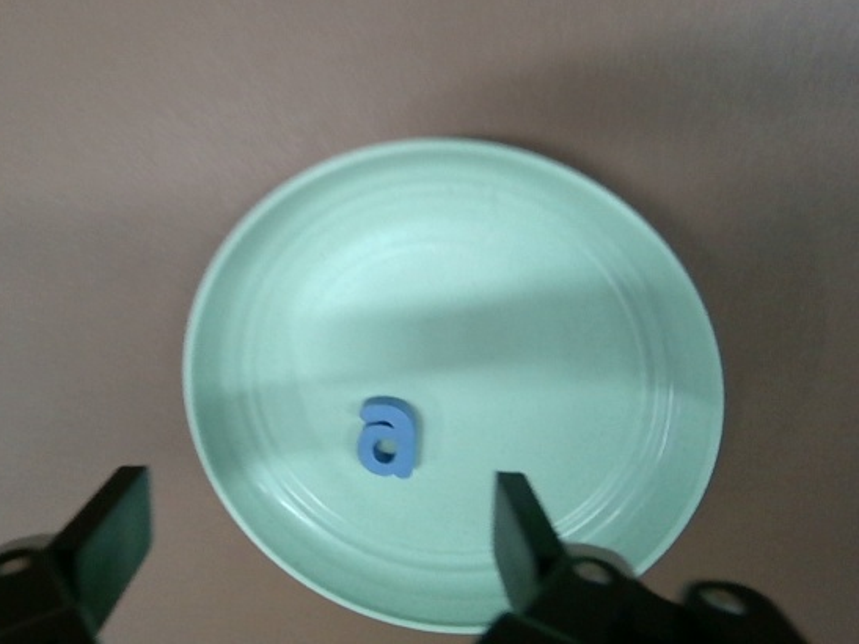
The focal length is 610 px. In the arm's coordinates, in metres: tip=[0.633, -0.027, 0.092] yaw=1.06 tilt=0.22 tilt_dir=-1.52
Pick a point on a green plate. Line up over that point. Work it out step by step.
Green plate: at (462, 278)
Going straight down, the gripper lands at: (378, 378)
Offset right in the picture: about 0.034 m
Offset up in the picture: about 0.043 m
Picture right, in the arm's axes = (cos(yaw), sin(yaw)) = (cos(1.06), sin(1.06)) = (0.489, 0.872)
Picture up, in the arm's axes = (-sin(yaw), cos(yaw)) = (-0.872, 0.489)
Move = offset right * picture right + offset up * picture up = 0.034 * (0.489, 0.872) + 0.043 * (-0.872, 0.489) = (-0.021, 0.051) m
Goal = tip + move = (0.633, -0.027) + (-0.021, 0.051) = (0.612, 0.024) m
Distance to move = sqrt((-0.021)^2 + 0.051^2) = 0.055 m
Lined up to begin with (within 0.02 m)? 0.055 >= 0.02, so no
